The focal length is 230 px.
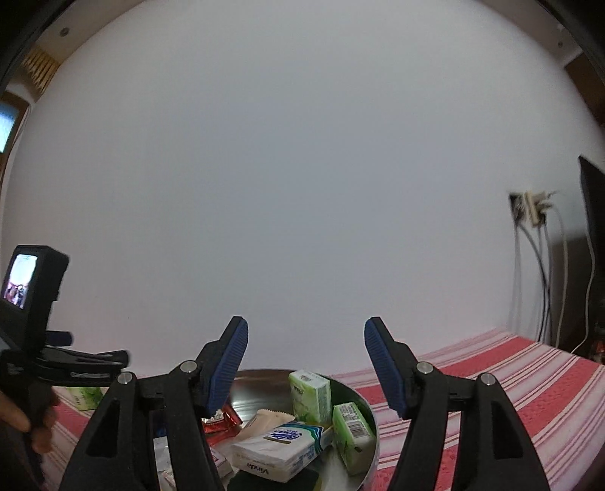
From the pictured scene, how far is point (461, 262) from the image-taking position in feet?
1.10

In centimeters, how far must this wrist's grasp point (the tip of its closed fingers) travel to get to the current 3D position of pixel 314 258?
20.2

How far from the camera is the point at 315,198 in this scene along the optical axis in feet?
1.06

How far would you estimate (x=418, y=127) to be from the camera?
297 millimetres

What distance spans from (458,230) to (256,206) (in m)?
0.33

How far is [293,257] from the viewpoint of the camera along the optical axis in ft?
1.08

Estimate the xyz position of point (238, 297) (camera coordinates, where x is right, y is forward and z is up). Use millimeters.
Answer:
(-98, 340, -64)

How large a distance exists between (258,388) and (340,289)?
0.18 m

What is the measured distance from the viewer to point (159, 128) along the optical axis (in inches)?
11.97

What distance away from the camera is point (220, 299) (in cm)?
34.1

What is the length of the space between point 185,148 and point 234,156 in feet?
0.30

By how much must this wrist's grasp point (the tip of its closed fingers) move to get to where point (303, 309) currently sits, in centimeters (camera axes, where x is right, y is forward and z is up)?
(-0.1, 21.3, -4.4)

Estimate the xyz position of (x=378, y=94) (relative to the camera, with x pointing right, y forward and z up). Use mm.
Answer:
(119, 288, 253)

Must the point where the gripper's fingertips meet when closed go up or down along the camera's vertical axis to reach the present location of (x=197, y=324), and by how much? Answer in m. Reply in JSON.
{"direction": "down", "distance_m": 0.079}

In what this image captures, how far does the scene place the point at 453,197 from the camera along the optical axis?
0.32m

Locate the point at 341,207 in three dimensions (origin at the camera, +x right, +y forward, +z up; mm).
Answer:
(54, 323, 68)

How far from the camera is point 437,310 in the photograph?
1.113 ft

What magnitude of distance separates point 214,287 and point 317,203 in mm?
199

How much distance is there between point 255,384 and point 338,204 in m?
0.26

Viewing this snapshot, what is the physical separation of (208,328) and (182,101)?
1.302 feet

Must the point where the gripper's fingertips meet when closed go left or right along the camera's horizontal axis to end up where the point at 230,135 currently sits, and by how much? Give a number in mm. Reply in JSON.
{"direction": "left", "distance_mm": 110}

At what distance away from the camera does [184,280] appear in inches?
13.39
